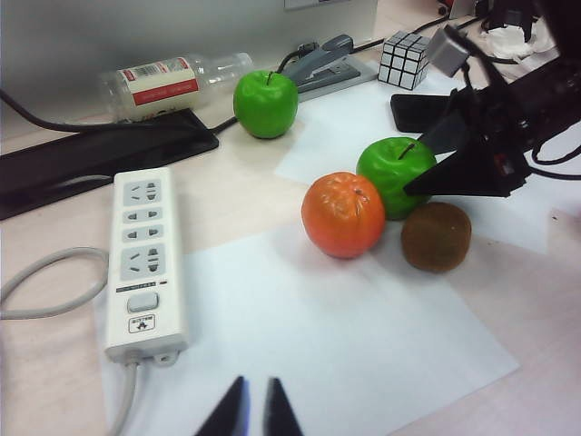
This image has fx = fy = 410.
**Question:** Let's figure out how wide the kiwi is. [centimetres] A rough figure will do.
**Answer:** Around 6 cm.

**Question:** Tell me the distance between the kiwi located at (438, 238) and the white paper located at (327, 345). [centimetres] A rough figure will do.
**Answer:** Around 13 cm.

